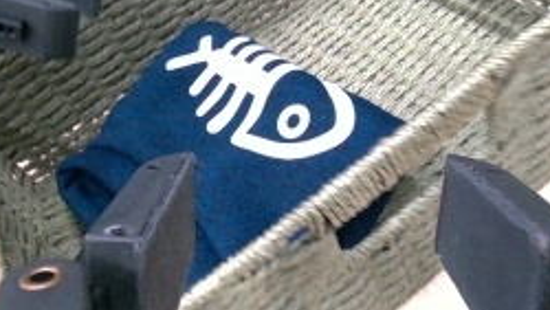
Q: How far from the surface at <258, 306> is the surface at <326, 119>? (in millimetres) No need to be exact.
A: 125
Q: How far from the surface at <518, 7> is the surface at <335, 203>? (in millimetres) No need to be exact.
A: 273
Q: How far from the surface at <315, 278> is the surface at <522, 126>? (in millimetres) No need to be exact.
A: 116
